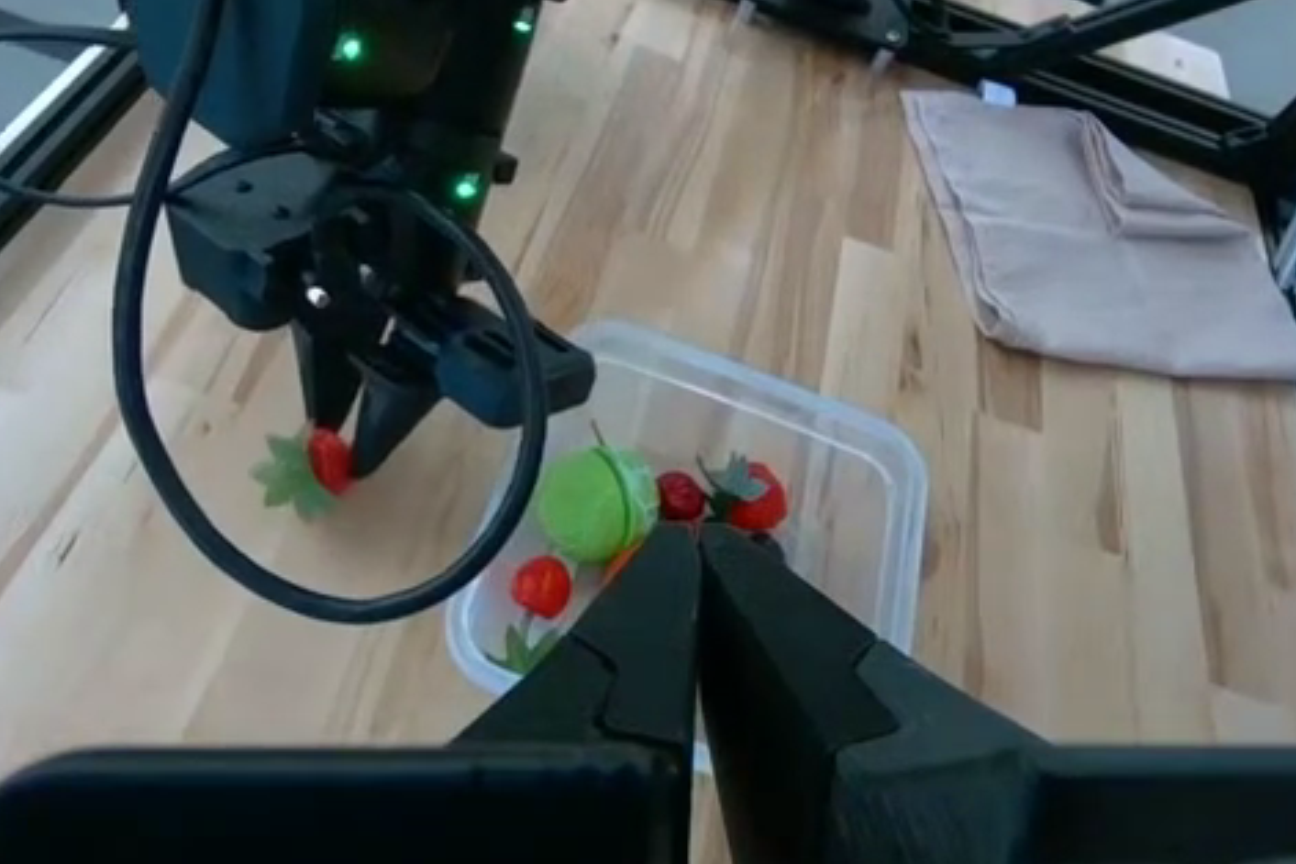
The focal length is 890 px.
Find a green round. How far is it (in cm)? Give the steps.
Position in the image: (598, 496)
Edges: (543, 533), (650, 470)
Size in pixels = sqrt((650 - 543)**2 + (533 - 470)**2) = 124 px
Physical size ~ 5.5 cm
Distance = focal length * physical size / size in pixels = 890 * 5.5 / 124 = 39.5 cm
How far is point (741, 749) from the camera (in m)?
0.080
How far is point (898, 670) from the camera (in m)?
0.068
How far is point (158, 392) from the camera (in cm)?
39.7
